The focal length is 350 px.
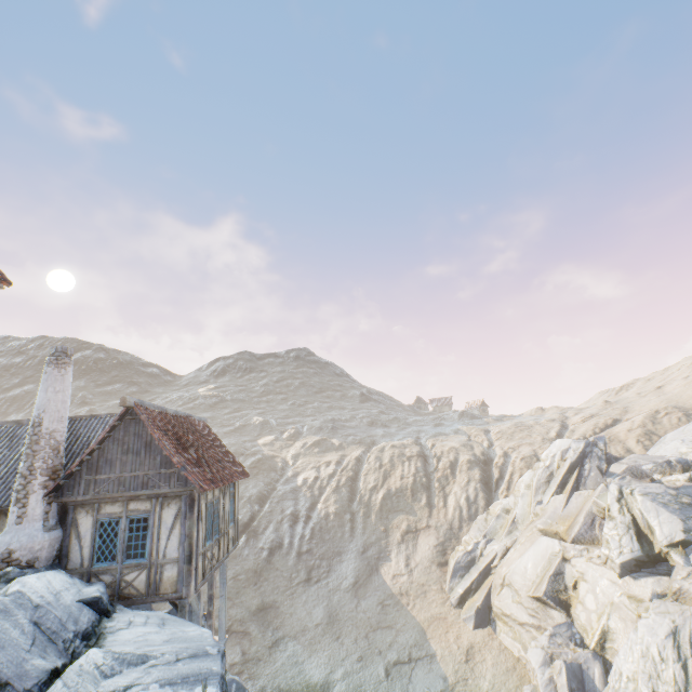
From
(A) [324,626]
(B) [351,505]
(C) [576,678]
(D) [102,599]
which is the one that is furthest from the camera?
(B) [351,505]

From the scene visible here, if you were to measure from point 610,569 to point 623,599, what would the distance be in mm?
1688

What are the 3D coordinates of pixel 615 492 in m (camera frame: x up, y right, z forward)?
(-9.11, 16.78, 21.52)

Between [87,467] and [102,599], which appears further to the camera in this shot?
[87,467]

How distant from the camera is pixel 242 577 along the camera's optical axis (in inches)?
1189

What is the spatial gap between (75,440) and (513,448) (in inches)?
1825

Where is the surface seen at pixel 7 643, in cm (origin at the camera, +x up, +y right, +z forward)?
(-545, -621, 634)

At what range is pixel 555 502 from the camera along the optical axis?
2641cm

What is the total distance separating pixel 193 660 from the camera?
6.67 metres

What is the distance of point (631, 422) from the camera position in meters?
39.9

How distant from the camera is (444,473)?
139 feet

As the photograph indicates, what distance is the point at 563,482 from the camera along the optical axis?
27.0 m

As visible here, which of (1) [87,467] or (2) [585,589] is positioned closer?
(1) [87,467]

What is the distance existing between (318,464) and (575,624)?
3639 cm

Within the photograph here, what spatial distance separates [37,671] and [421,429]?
219 feet

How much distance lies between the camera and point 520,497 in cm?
3083

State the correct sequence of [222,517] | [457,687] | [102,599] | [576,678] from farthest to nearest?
[457,687]
[576,678]
[222,517]
[102,599]

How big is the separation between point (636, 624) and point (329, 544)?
956 inches

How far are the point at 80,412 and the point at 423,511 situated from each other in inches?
3128

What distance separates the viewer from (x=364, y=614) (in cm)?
2580

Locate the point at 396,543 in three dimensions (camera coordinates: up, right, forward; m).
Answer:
(-19.02, 4.85, 33.34)

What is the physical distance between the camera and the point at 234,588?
95.1 ft

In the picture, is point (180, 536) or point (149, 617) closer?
point (149, 617)
